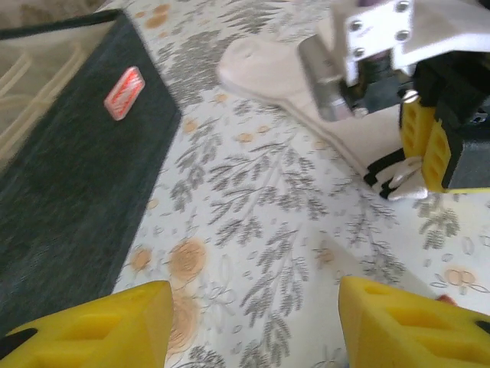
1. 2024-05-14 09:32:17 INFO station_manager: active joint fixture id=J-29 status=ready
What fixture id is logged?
The logged fixture id is J-29.
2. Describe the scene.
A robot's wrist camera looks down at a pale surface printed with leaves and flowers, with yellow gripper fingers at the bottom edge. A dark box with a small red label stands on the left, and a white sock with black stripes lies near the top. Another gripper with metal and yellow parts reaches in at the upper right.
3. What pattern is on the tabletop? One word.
Floral
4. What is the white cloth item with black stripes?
It looks like a sock.
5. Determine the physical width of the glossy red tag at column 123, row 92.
19 mm
